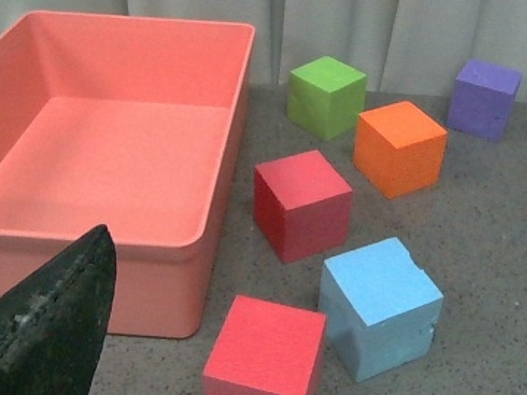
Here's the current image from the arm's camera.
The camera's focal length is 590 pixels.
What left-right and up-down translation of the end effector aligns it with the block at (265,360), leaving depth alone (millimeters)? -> left 31, down 205
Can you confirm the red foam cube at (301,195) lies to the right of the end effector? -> no
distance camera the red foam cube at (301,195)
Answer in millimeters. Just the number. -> 453
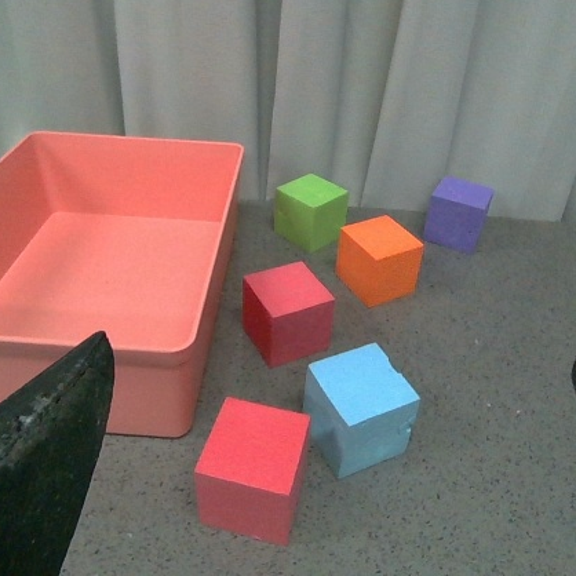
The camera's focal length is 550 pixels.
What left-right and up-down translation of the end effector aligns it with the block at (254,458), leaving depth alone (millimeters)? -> left 31, down 205
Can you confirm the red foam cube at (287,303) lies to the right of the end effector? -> no
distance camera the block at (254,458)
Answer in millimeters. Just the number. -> 330
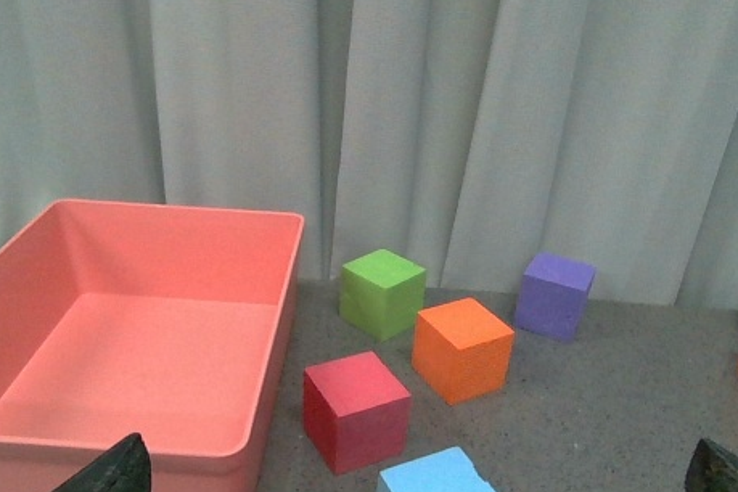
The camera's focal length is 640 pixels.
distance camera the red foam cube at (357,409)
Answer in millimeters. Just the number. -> 445
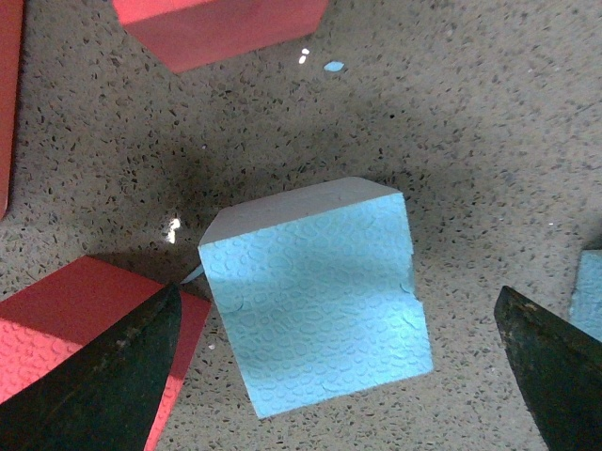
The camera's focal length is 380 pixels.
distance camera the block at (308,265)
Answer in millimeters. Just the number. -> 102
